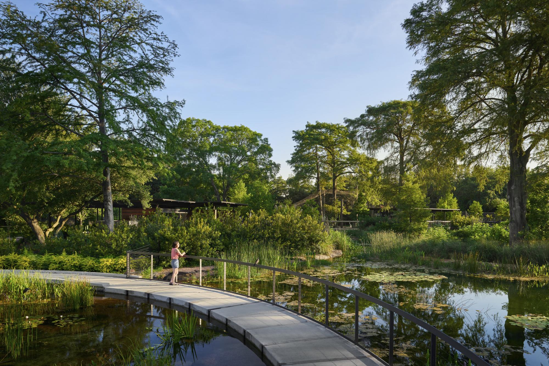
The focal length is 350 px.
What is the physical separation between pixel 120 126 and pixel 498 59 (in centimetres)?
1809

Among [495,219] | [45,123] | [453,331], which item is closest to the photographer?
[453,331]

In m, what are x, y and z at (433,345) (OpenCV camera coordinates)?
(1.65, 1.68, 3.66)

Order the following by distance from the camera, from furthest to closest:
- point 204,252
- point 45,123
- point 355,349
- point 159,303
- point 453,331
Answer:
point 45,123 > point 204,252 > point 159,303 > point 453,331 > point 355,349

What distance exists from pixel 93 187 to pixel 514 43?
2281 centimetres

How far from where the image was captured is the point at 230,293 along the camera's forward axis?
344 inches

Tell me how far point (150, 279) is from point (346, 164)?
32.0 meters

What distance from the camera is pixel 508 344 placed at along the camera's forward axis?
6.27m

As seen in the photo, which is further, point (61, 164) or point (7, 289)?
point (61, 164)

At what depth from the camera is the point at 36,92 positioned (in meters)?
17.5

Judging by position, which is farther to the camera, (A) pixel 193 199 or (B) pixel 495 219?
(A) pixel 193 199

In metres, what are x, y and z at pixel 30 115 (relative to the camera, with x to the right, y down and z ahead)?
(-11.83, -3.28, 17.12)

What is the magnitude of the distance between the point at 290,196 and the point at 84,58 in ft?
136

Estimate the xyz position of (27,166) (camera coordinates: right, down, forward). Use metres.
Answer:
(-11.37, -0.76, 16.23)

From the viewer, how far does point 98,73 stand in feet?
60.6

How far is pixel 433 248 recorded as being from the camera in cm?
1698

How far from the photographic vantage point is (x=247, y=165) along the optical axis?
5031 centimetres

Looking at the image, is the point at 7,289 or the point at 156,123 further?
the point at 156,123

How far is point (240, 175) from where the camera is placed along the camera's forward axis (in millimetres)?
49219

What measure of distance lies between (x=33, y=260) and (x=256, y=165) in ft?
125

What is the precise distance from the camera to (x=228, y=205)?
23.1 metres

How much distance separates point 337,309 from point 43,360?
19.3 ft

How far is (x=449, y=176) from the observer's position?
23.2 meters
